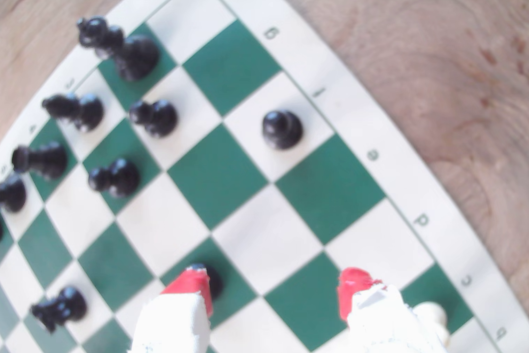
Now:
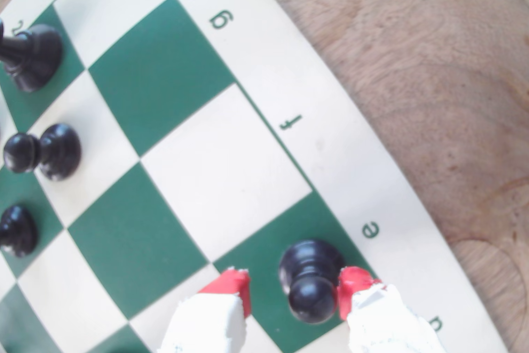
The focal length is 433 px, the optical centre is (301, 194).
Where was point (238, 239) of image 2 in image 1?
[289, 166]
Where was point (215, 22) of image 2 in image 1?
[268, 35]
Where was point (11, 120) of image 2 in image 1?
[116, 100]
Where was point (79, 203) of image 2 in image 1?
[176, 152]
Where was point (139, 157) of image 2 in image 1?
[222, 119]
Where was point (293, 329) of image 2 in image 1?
[328, 225]
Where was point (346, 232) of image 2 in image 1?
[358, 157]
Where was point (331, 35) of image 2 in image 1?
[340, 40]
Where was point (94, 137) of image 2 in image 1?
[188, 108]
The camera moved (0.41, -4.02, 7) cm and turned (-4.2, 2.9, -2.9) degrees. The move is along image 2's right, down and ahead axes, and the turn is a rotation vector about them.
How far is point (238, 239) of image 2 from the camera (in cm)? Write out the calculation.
Same point in image 1: (289, 166)
Lens distortion: small
Corrected for the turn = (289, 166) rotated by (4.2, -2.9, 2.9) degrees = (269, 133)
Disparity in y = 133 − 239 = -106 px
Pixels from centre = 133 − 194 = -61 px
Depth = (focal length × move down − pixels from centre × move ahead) ÷ disparity = (433 × (-4.02) − (-61) × 7) ÷ (-106) = (-1740.66 − (-427)) ÷ (-106) = -1313.66 ÷ (-106) = 12.4 cm
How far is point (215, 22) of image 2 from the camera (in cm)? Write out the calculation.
Same point in image 1: (268, 35)
Lens distortion: too large to triangulate
Depth by eye ≈ 11.6 cm
